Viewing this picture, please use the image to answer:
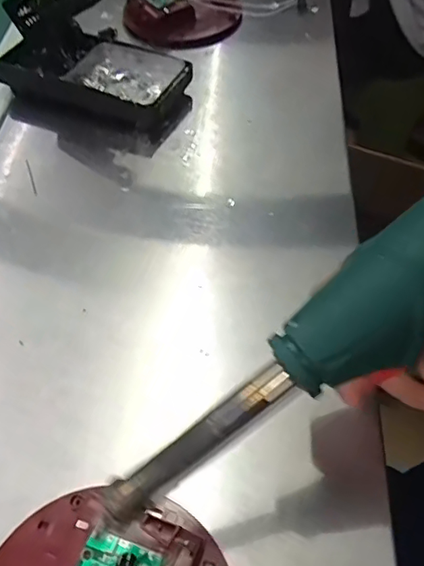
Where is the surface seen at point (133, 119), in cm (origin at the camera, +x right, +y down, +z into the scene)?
(-6.7, -13.8, 44.4)

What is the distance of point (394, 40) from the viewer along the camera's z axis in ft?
3.17

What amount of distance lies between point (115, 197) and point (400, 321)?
1.508ft

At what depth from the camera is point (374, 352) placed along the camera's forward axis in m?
0.18

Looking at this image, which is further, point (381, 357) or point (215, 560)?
point (215, 560)

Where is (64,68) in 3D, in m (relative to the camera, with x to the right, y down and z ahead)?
(-0.135, -0.195, 0.476)

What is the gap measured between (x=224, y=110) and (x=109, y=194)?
0.19 metres

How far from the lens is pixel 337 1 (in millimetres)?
864

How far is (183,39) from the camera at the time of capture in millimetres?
538

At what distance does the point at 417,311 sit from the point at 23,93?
428 mm

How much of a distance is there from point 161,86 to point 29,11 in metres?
0.13

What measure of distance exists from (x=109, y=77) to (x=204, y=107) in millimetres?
208

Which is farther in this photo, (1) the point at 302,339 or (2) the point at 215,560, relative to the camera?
(2) the point at 215,560

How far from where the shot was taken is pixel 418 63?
0.98 m

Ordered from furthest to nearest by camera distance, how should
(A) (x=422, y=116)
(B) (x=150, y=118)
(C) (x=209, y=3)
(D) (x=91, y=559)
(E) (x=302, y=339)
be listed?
(A) (x=422, y=116), (C) (x=209, y=3), (B) (x=150, y=118), (D) (x=91, y=559), (E) (x=302, y=339)

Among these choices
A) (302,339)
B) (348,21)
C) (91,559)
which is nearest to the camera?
(302,339)

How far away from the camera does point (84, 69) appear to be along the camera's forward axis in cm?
48.5

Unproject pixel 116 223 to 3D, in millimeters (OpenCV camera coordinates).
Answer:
(-112, -69, 607)

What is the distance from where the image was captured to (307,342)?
175mm

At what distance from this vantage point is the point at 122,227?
2.012 ft

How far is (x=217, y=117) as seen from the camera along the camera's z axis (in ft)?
2.19

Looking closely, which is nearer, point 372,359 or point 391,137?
point 372,359

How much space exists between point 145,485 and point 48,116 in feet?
1.30
